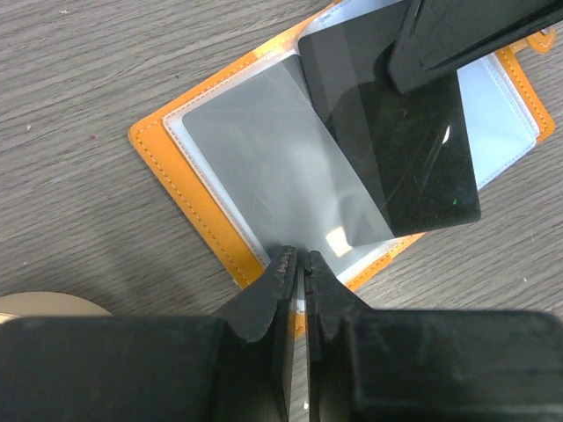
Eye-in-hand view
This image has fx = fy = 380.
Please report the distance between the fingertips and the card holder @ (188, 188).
0.050 metres
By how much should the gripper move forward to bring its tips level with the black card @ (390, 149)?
0.031 metres
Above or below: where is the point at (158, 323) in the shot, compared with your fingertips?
below
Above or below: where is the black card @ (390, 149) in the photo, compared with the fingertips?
above
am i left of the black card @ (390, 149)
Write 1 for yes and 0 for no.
1
